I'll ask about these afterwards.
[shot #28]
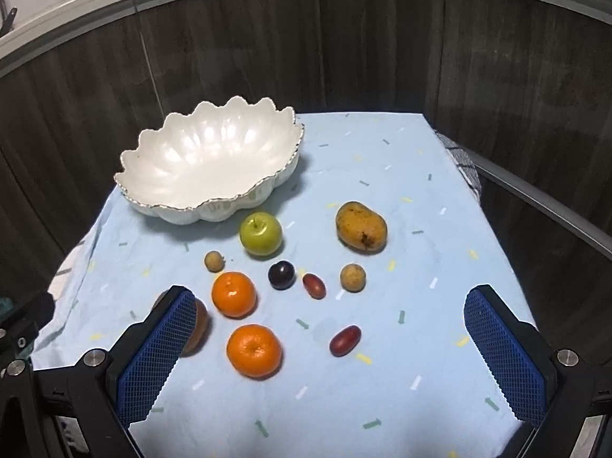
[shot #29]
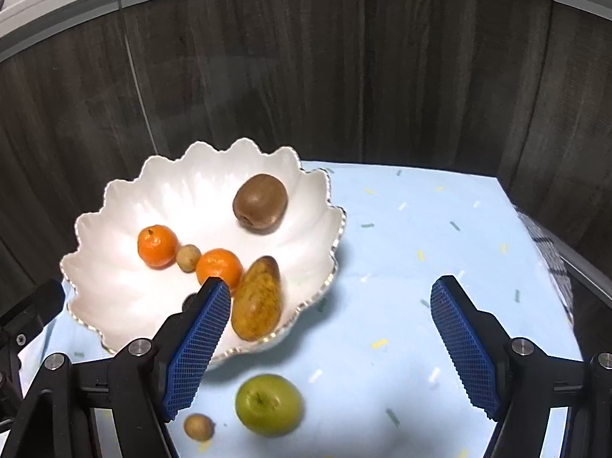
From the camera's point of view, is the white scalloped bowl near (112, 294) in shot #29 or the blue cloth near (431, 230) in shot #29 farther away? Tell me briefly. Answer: The blue cloth is the more distant one.
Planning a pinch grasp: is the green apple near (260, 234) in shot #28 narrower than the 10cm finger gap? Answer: yes
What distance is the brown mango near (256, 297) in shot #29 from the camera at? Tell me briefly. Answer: Around 23.6cm.
